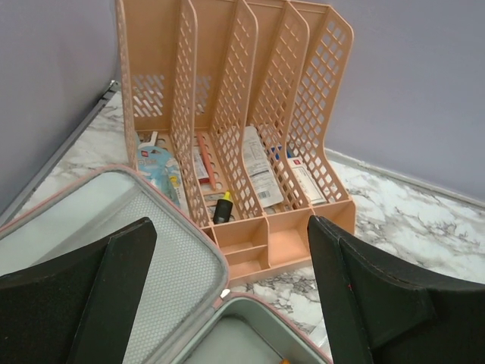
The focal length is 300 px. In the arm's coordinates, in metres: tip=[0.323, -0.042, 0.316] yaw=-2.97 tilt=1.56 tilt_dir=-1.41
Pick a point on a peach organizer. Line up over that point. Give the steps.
Peach organizer: at (213, 67)
Where the gripper would land: (188, 329)
Gap right in the image ≈ -0.007 m, ignoring height (the point only appears right of the landing spot because of the viewpoint)
Gap up in the image ≈ 0.384 m
Image right, in the arm's axes = (cos(yaw), sin(yaw)) = (cos(-2.97), sin(-2.97)) = (-0.985, -0.171)
Image up, in the arm's axes = (-sin(yaw), cos(yaw)) = (0.171, -0.985)
Move = gap right * image right + gap up * image up = -0.007 * (-0.985, -0.171) + 0.384 * (0.171, -0.985) = (0.073, -0.377) m
Target = tip + move = (0.323, -0.042) + (0.073, -0.377) = (0.396, -0.419) m
Length of the move = sqrt(0.073^2 + (-0.377)^2) = 0.384 m
Lined up before moving (within 0.02 m)? 0.384 >= 0.02, so no
